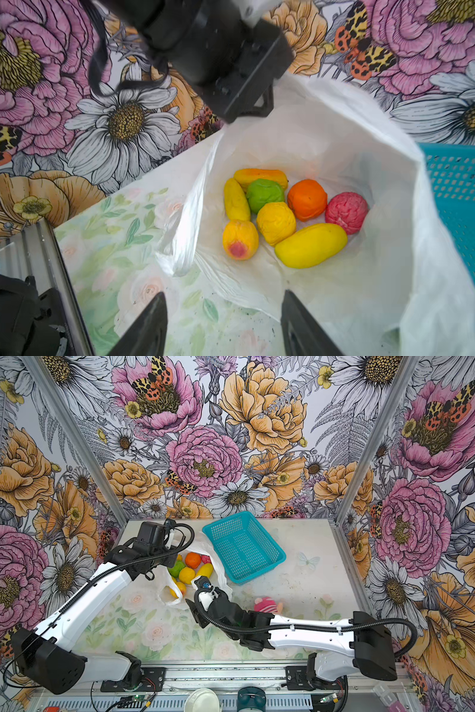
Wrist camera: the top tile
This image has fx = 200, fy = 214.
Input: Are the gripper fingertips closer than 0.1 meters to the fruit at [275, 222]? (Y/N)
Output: N.
